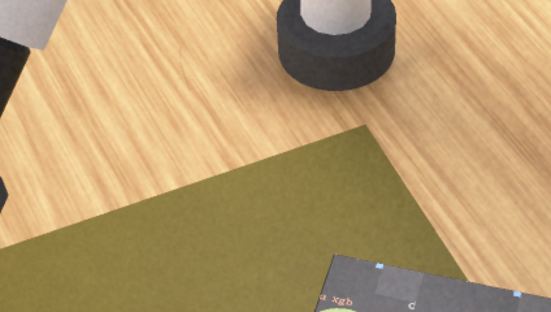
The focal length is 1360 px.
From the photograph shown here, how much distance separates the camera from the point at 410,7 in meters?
0.86

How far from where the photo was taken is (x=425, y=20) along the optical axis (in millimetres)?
848

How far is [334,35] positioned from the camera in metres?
0.79

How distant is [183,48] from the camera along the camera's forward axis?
0.84 metres

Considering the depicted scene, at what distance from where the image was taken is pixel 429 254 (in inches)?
28.47

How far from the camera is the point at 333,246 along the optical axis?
2.393 ft

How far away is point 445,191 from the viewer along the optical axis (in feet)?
2.47

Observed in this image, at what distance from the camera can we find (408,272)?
0.60 metres

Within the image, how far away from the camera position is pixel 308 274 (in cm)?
71.7
